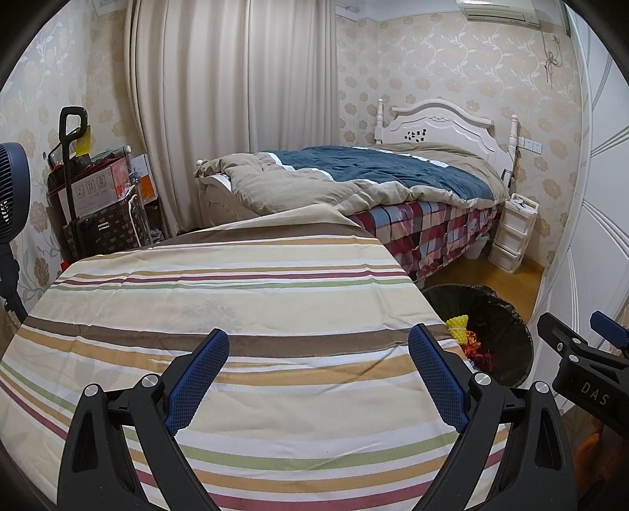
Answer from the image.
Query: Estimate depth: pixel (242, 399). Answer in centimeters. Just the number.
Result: 19.1
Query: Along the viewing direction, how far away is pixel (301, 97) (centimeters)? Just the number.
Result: 194.8
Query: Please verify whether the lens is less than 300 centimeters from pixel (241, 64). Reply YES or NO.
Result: YES.
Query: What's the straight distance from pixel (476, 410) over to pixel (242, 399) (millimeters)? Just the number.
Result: 199
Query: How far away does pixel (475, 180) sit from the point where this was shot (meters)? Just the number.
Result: 1.187
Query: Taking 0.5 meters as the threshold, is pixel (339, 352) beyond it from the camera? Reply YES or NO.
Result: NO.
